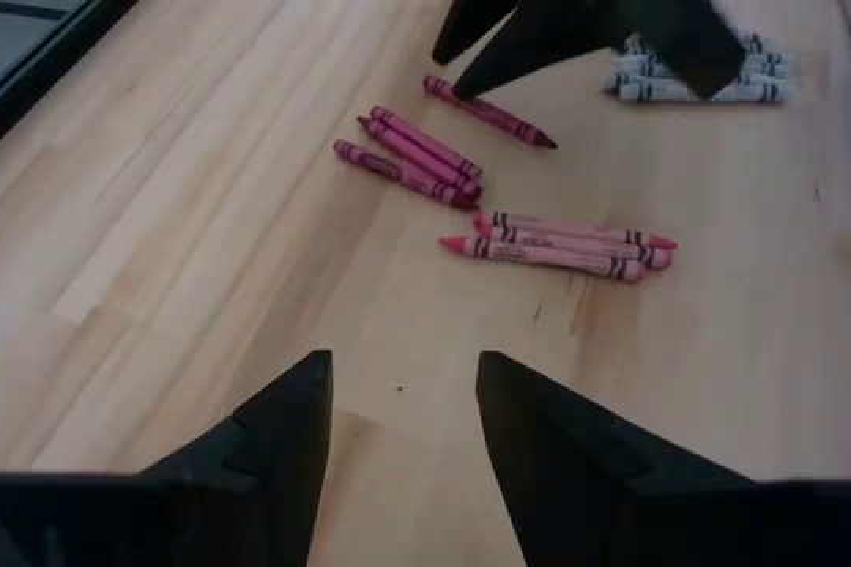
Query: Horizontal and vertical move so the jaws point at the magenta crayon at column 476, row 107?
Result: Just 5.5 cm to the right and 5.3 cm up.
Query: Compute the depth of the magenta crayon at column 476, row 107 in camera coordinates.
Result: Close to 29.5 cm.
Query: How far does the maroon crayon at column 396, row 142 sit from the gripper fingertips?
Result: 20.4 cm away.
